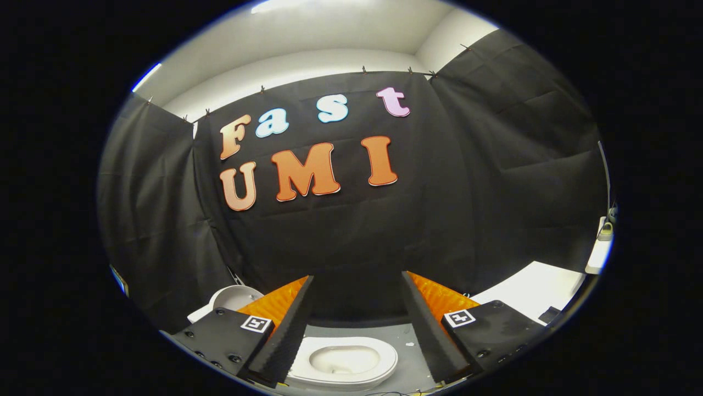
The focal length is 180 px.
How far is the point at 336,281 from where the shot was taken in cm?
101.2

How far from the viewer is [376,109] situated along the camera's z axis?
3.278 ft

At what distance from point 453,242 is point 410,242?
28.2cm

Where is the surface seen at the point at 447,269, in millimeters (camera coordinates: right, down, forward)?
(573, 466, 966)

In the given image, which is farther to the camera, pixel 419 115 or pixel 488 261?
pixel 419 115

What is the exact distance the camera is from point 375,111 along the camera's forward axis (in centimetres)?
99.8

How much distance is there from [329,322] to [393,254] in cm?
81.8

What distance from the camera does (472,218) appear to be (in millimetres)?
956

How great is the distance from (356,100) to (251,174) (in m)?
0.865

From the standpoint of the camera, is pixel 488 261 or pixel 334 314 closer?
pixel 488 261

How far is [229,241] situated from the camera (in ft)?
3.375

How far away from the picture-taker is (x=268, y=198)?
38.53 inches

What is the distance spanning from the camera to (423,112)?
1007 millimetres

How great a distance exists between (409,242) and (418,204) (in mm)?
255

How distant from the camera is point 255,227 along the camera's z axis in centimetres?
100.2

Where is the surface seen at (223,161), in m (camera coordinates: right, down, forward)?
(-0.941, -0.357, 0.985)

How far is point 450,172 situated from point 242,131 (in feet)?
4.669

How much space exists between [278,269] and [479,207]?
1356mm

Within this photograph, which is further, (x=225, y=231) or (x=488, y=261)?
(x=225, y=231)

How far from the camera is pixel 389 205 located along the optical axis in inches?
38.71

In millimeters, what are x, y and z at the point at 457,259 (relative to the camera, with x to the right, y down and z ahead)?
(634, 388, 954)
